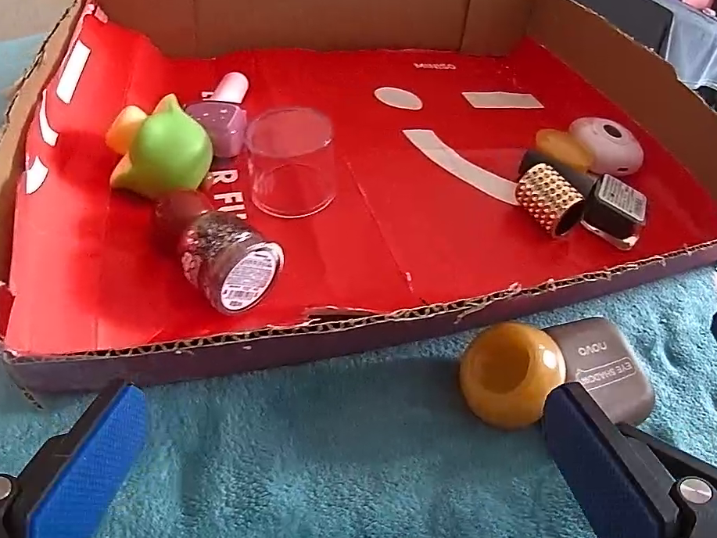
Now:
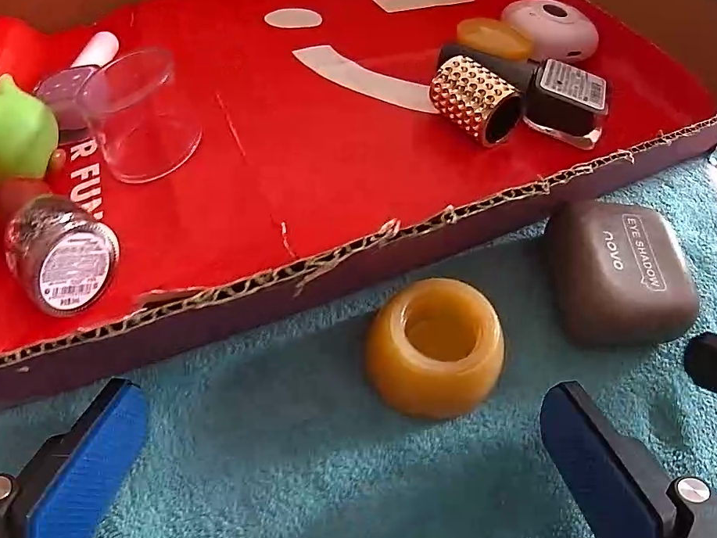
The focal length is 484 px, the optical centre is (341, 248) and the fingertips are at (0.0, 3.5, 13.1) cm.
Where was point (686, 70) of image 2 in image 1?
[708, 195]
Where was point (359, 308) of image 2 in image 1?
[460, 344]
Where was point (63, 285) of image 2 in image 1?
[237, 289]
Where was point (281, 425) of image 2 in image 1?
[400, 422]
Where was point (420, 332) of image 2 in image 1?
[505, 365]
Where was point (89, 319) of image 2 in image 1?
[253, 321]
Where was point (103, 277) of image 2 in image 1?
[263, 289]
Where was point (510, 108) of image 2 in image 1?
[575, 211]
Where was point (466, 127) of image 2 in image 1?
[541, 221]
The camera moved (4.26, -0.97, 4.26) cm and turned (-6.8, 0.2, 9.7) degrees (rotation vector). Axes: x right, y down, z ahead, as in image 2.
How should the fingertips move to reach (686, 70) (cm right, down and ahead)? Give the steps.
Match in image 1: (708, 195)
Lens distortion: too large to triangulate
Estimated depth: about 18.3 cm
Right of the camera: about 17.1 cm
Down from the camera: about -8.8 cm
Offset = (right, down, depth) - fingertips = (17.1, -8.8, 18.3) - (0.0, 3.5, 13.1) = (17.1, -12.3, 5.2) cm
Is that point where the fingertips would close? no
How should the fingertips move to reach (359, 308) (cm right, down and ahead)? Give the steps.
Match in image 1: (460, 344)
Lens distortion: small
Without the rotation = (460, 344) rotated by (6.8, -0.2, -9.7) degrees = (466, 265)
Disparity in x = 466 - 359 = 107 px
Pixels from centre = 466 - 341 = 125 px
Depth = (focal length * move right - pixels from centre * move ahead) / disparity = (484 * 4.26 - 125 * 4.26) / 107 = (2061.84 - 532.5) / 107 = 1529.34 / 107 = 14.3 cm
Right of the camera = (x - centre x) * depth / focal length = (359 - 341) * 14.3 / 484 = 0.5 cm
Down from the camera = (y - centre y) * depth / focal length = (308 - 248) * 14.3 / 484 = 1.8 cm
Offset = (right, down, depth) - fingertips = (0.5, 1.8, 14.3) - (0.0, 3.5, 13.1) = (0.5, -1.7, 1.2) cm
Is that point where the fingertips would close? no
